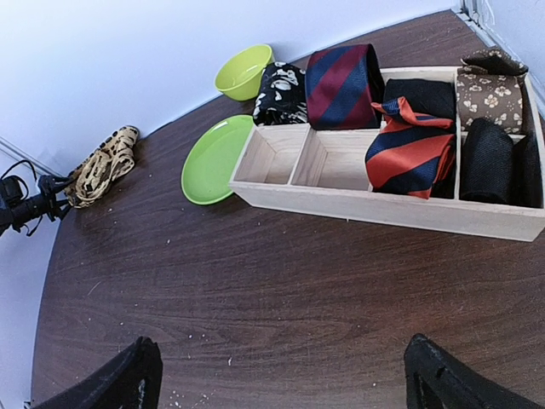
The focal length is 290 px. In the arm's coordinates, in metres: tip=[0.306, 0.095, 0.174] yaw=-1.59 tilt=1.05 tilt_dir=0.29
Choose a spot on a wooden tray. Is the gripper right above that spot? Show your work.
Wooden tray: at (322, 162)
Going straight down, the gripper lands at: (372, 356)
Error right in the image ≈ -0.022 m
Error up in the image ≈ 0.207 m
Image right, in the arm's axes = (cos(yaw), sin(yaw)) = (cos(-1.59), sin(-1.59)) = (-0.019, -1.000)
Image up, in the arm's axes = (-sin(yaw), cos(yaw)) = (1.000, -0.019)
Move = error right * image right + error up * image up = -0.022 * (-0.019, -1.000) + 0.207 * (1.000, -0.019) = (0.207, 0.018) m
Target = tip + move = (0.306, 0.095) + (0.207, 0.018) = (0.513, 0.113) m
Distance to move = sqrt(0.207^2 + 0.018^2) = 0.208 m
Lined up (within 0.02 m)? 0.208 >= 0.02, so no
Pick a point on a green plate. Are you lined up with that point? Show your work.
Green plate: at (210, 162)
Going straight down, the gripper lands at: (372, 356)
Error right in the image ≈ -0.194 m
Error up in the image ≈ 0.279 m
Image right, in the arm's axes = (cos(yaw), sin(yaw)) = (cos(-1.59), sin(-1.59)) = (-0.019, -1.000)
Image up, in the arm's axes = (-sin(yaw), cos(yaw)) = (1.000, -0.019)
Move = error right * image right + error up * image up = -0.194 * (-0.019, -1.000) + 0.279 * (1.000, -0.019) = (0.283, 0.189) m
Target = tip + move = (0.306, 0.095) + (0.283, 0.189) = (0.589, 0.284) m
Distance to move = sqrt(0.283^2 + 0.189^2) = 0.340 m
Lined up (within 0.02 m)? 0.340 >= 0.02, so no
